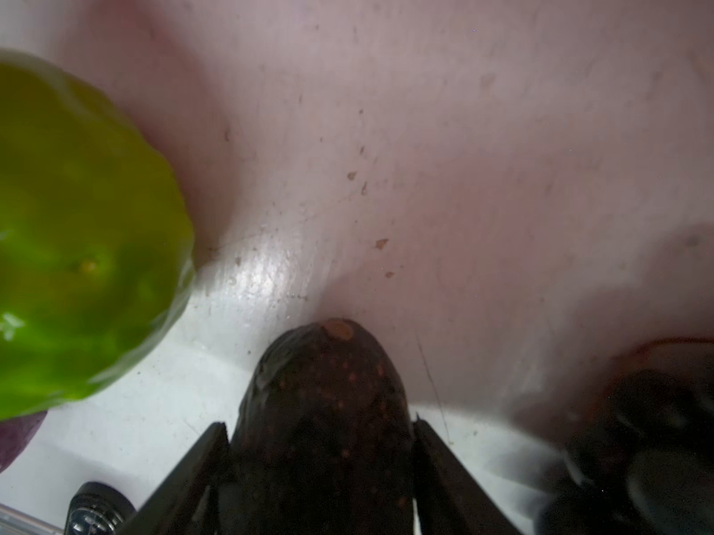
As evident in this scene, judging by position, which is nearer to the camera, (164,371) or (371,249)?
(371,249)

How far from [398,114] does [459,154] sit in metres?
0.02

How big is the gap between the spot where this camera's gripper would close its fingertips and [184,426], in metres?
0.08

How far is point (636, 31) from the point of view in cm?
7.2

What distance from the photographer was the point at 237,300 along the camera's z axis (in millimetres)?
104

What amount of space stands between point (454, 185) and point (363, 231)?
1.08 inches

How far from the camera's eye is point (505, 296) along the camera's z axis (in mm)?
96

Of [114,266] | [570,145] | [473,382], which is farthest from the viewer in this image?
[473,382]

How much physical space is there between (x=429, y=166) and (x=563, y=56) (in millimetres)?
35

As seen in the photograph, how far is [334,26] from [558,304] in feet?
0.31

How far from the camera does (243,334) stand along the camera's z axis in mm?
109

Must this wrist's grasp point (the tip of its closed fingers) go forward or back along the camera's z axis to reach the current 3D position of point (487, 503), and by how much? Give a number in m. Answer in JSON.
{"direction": "back", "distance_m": 0.027}

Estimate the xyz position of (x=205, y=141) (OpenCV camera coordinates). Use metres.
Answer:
(-0.045, -0.035, 0.084)

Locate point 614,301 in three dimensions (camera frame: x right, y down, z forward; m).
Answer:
(0.072, 0.009, 0.094)

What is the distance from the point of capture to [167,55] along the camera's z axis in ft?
0.25

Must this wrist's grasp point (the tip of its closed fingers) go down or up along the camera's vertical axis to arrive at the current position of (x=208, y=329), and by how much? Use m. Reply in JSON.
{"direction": "up", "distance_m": 0.028}

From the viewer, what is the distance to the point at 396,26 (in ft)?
0.24

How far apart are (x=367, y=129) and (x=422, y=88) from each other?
0.052ft

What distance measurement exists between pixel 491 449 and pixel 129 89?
6.44 inches

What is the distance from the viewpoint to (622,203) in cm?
8.4

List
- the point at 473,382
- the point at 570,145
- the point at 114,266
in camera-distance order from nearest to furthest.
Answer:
the point at 114,266 < the point at 570,145 < the point at 473,382

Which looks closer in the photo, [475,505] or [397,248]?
[475,505]

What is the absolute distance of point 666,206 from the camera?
8.4 cm

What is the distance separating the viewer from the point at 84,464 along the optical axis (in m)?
0.15

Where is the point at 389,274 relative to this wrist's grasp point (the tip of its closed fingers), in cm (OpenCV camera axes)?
(2.1, -4.8, 0.2)

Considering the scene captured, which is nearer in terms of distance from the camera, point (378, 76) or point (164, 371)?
point (378, 76)

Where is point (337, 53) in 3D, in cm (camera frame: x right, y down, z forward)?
(-0.5, -5.0, 7.5)
